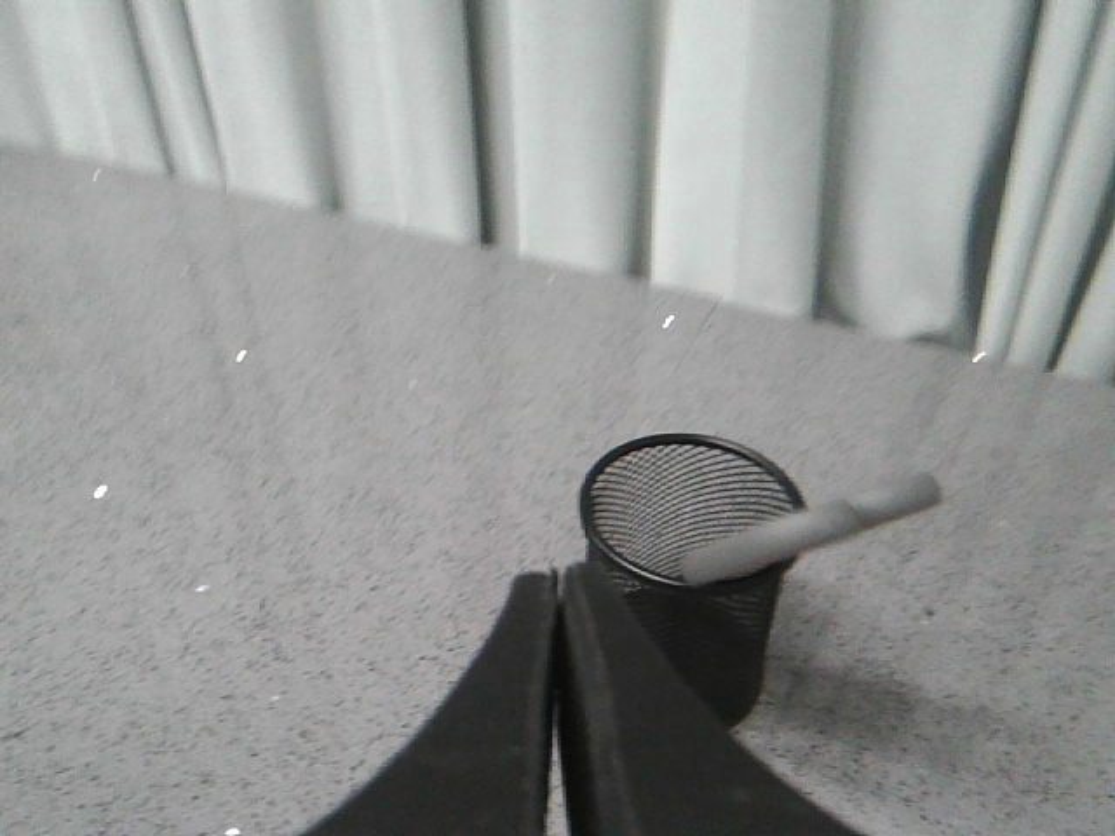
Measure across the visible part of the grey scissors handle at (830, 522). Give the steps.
Actual span: about 8.5 cm
Edges: (681, 574), (938, 485)
Span in the image = sqrt((938 - 681)^2 + (574 - 485)^2) = 272 px
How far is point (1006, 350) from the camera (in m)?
0.616
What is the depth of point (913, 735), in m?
0.361
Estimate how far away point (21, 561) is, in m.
0.432
